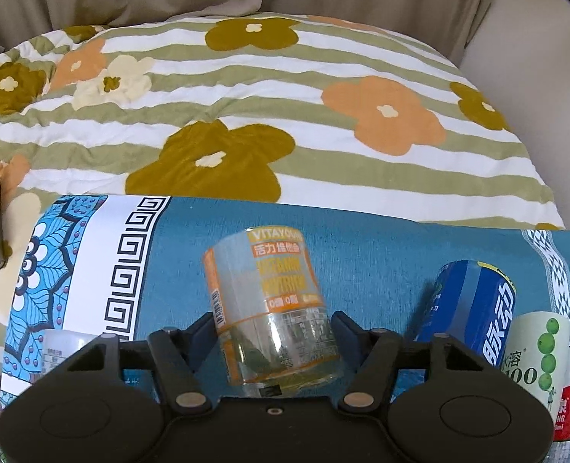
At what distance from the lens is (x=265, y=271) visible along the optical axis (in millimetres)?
122

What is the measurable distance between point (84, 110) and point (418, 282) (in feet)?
2.357

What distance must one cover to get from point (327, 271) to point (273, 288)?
0.078 m

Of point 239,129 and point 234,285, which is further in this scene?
point 239,129

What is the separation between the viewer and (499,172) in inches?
19.29

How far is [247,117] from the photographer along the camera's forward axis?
1.671 feet

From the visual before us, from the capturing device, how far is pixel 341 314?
5.13 inches

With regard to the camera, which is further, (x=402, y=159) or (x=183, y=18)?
(x=183, y=18)

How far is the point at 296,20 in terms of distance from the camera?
2.357 ft

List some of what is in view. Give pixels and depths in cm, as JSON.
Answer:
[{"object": "bed", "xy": [319, 115], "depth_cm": 52.4}, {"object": "teal cloth", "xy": [376, 264], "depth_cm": 19.6}, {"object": "orange-labelled cup", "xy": [269, 306], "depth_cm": 11.6}, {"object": "small white container", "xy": [62, 351], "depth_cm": 9.4}]

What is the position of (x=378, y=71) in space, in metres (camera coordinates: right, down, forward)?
(0.244, -0.421, 0.628)

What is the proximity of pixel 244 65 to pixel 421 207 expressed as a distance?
0.497 metres

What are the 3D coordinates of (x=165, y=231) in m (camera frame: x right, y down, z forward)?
(-0.085, -0.001, 0.191)

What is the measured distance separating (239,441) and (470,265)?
6.15 inches

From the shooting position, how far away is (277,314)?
4.51 inches

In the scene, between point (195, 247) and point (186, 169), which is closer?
point (195, 247)

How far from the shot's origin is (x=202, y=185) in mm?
420

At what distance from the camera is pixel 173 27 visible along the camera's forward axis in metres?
0.655
